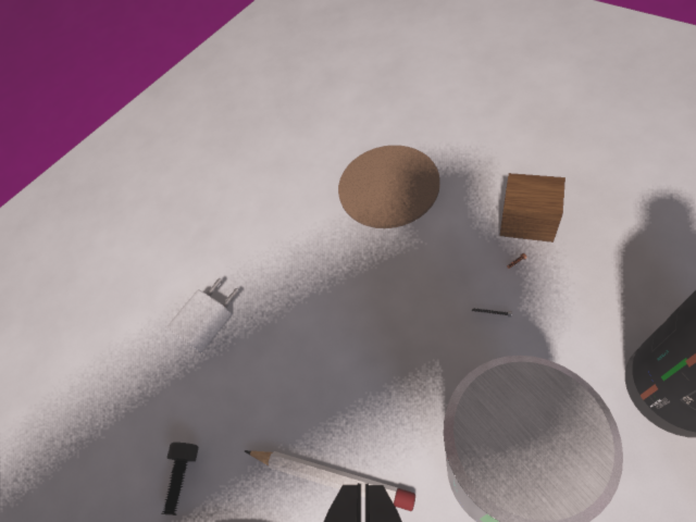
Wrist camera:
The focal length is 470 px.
**Question:** Estimate the distance between the camera and the charger at (x=201, y=318). Report lengths in cm. Roughly is fine.
**Answer:** 35

**Question:** In this picture, how far from the camera is the spot at pixel (x=363, y=13) (cm)? Roughly is fine.
**Answer:** 54

**Question:** What is the depth value of the coaster at (x=388, y=186) (cm)? Roughly is fine.
**Answer:** 40

